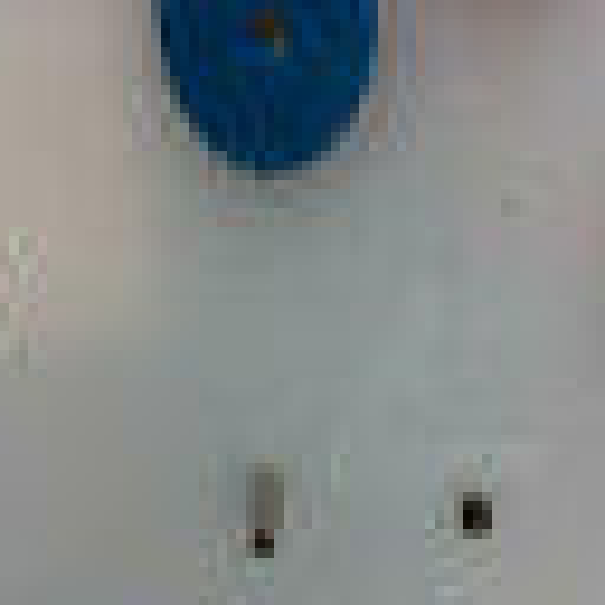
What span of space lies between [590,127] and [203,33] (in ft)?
0.595

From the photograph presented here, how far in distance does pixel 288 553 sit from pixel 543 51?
30.6 centimetres

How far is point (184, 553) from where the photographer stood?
16.42 inches

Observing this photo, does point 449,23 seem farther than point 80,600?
No

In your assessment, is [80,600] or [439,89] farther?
[80,600]

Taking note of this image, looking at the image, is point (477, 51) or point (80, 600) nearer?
point (477, 51)

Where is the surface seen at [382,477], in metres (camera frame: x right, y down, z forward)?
(0.044, 0.096, 0.385)

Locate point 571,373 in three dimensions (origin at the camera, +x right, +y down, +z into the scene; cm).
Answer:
(14.0, 3.7, 35.7)

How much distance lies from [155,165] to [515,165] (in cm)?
17.2

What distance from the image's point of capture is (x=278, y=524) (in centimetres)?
40.1

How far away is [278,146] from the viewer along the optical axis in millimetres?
316

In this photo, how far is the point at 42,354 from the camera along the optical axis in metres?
0.384

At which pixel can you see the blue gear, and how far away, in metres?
(269, 33), 0.295 metres

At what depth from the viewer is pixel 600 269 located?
33.6 centimetres

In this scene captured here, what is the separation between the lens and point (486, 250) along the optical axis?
1.111ft

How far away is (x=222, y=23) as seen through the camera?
296mm

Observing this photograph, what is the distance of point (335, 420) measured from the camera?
1.238 feet

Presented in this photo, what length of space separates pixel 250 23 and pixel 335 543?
285mm
